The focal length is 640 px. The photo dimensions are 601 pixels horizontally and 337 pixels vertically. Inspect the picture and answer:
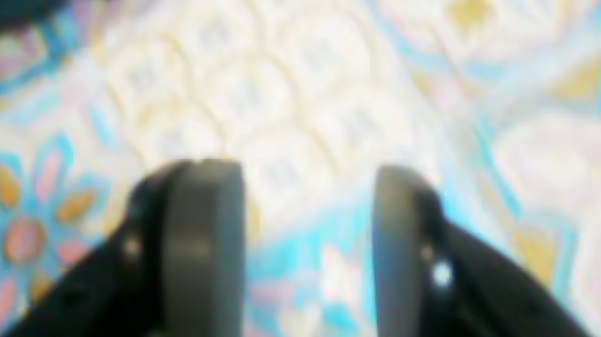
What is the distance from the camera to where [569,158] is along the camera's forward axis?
19.2 cm

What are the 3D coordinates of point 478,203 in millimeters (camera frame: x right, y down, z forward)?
(54, 11, 193)

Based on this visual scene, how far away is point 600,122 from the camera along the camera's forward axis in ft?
0.636

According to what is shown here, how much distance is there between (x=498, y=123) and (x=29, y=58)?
16.6 cm

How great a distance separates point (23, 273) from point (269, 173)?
0.090 m

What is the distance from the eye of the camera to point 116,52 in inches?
9.07

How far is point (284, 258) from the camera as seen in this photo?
0.652ft

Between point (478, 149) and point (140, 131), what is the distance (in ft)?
0.367

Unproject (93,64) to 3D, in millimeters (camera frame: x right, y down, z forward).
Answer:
(-74, -36, 231)

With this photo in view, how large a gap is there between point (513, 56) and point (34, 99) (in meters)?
0.164

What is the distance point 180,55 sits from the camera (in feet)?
0.741

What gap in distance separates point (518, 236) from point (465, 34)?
6.7 cm

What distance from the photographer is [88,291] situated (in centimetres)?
8.3

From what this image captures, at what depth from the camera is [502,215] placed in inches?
7.51

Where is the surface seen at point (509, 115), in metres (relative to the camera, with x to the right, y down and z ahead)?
(0.065, -0.016, 0.200)

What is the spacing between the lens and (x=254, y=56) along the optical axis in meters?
0.221

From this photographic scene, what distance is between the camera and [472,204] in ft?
0.634

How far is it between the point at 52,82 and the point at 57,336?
17.7 centimetres
